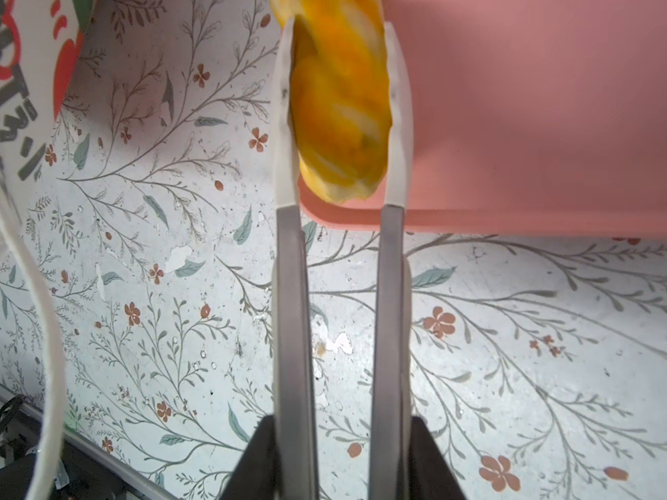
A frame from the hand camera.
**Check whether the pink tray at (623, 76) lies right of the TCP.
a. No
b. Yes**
b.

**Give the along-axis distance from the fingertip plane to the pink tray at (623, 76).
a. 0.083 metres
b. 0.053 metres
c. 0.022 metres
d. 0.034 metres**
a.

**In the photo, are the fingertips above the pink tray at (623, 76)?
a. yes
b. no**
b.

